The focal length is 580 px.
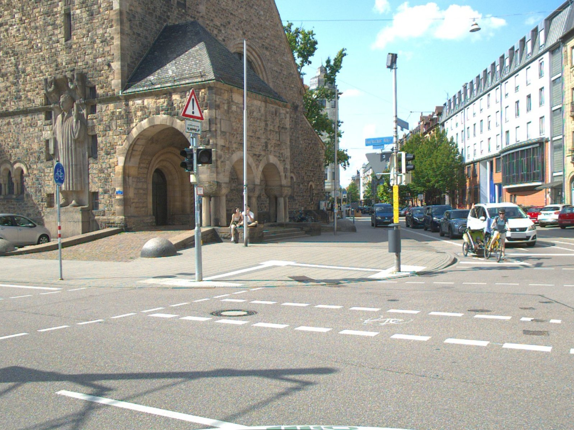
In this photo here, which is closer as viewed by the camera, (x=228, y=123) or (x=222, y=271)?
(x=222, y=271)

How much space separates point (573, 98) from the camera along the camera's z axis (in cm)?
5117

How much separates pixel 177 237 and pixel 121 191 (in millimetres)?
6267

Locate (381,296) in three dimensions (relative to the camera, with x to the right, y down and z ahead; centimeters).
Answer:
(182, 149, 1112)

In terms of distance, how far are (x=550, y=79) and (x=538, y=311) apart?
53737 millimetres

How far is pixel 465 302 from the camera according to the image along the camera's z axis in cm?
1005

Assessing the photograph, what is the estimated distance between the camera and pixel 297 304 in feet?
33.5

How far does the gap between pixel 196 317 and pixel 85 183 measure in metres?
21.9

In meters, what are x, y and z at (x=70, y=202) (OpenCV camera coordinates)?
(-11.10, -0.62, 29.52)

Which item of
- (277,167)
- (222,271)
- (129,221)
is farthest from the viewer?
(277,167)

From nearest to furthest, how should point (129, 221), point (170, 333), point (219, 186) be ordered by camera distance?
point (170, 333) → point (219, 186) → point (129, 221)

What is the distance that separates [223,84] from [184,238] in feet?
23.0

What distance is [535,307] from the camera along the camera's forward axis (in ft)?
30.8

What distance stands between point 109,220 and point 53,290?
1581 centimetres

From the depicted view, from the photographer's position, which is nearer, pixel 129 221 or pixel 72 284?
pixel 72 284

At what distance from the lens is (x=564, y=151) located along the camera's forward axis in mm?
52848

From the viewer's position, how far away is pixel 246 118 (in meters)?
22.9

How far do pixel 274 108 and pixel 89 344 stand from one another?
934 inches

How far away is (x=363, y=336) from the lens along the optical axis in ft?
24.5

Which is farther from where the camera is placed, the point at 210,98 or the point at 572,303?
the point at 210,98

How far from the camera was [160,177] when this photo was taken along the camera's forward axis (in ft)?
104

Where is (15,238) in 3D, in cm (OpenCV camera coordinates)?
(-1185, 97, 2517)

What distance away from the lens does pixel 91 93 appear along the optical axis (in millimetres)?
28861
